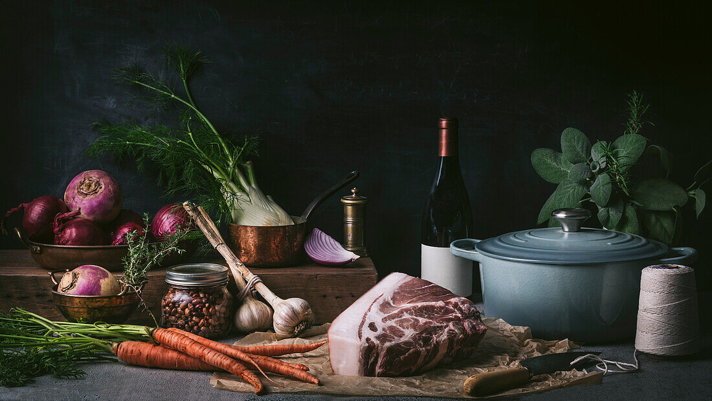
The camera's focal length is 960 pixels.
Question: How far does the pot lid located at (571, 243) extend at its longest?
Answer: around 26 cm

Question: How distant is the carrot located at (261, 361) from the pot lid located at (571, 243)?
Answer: around 44 cm

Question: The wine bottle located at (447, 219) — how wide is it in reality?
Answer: around 8 cm

